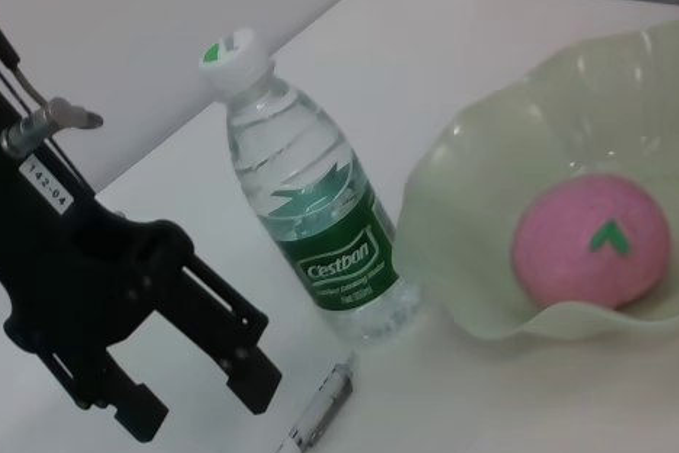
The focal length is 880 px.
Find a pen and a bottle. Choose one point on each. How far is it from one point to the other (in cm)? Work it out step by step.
Pen: pixel (335, 388), depth ≈ 46.4 cm
Bottle: pixel (301, 176), depth ≈ 42.9 cm
Offset across the image ≈ 10.8 cm
Depth offset = 46.4 − 42.9 = 3.5 cm
Straight-line distance = √(offset across the image² + depth offset²) = √(10.8² + 3.5²) = 11.4 cm
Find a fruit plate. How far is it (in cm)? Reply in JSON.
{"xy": [601, 108], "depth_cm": 47.8}
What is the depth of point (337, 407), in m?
0.462
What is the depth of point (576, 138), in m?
0.483
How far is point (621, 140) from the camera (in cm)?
47.5
